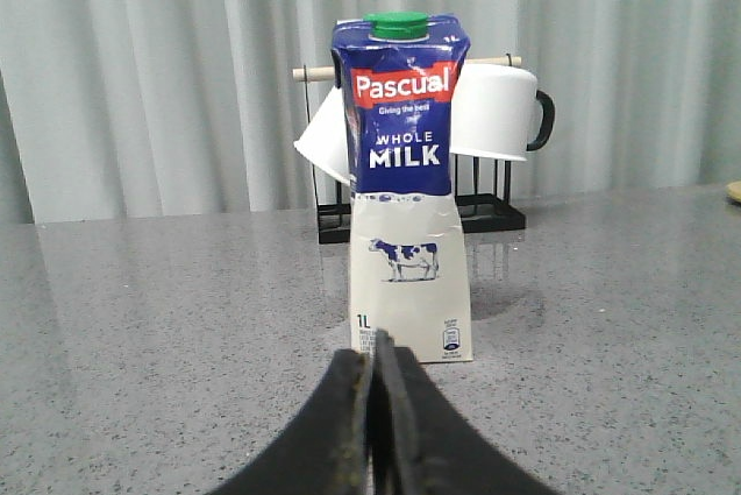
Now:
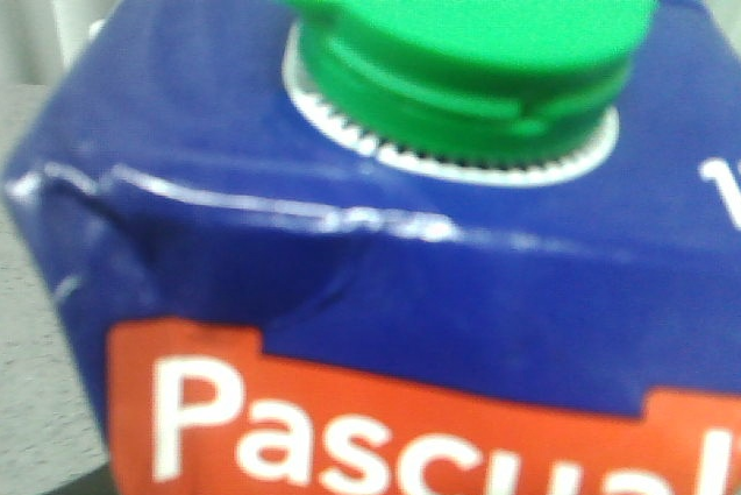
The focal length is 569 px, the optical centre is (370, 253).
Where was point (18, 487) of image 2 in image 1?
[297, 313]
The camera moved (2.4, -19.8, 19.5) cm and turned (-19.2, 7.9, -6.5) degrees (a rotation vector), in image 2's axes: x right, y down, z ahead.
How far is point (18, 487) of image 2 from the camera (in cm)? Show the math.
Same point in image 1: (297, 313)
Lens distortion: small
Without the rotation = (297, 313) rotated by (19.2, -7.9, 6.5) degrees = (216, 105)
Parallax in y = 105 − 487 = -382 px
Pixels from centre = 105 − 253 = -148 px
Depth = (focal length × move down − pixels from centre × move ahead) ÷ parallax = (569 × (-19.8) − (-148) × 19.5) ÷ (-382) = (-11266.2 − (-2886)) ÷ (-382) = -8380.2 ÷ (-382) = 21.9 cm
